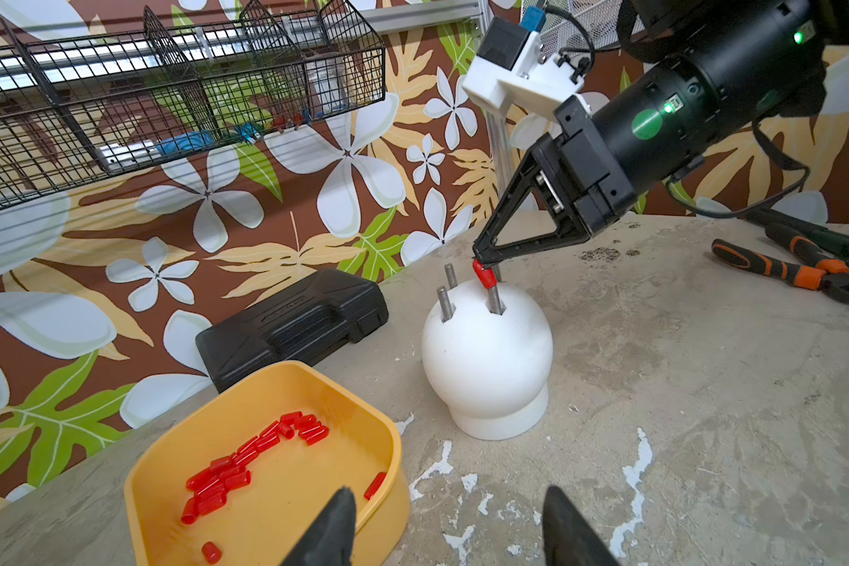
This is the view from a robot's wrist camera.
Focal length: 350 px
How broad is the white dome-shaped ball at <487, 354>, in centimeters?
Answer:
10.6
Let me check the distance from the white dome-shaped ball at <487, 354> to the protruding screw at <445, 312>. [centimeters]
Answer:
4.5
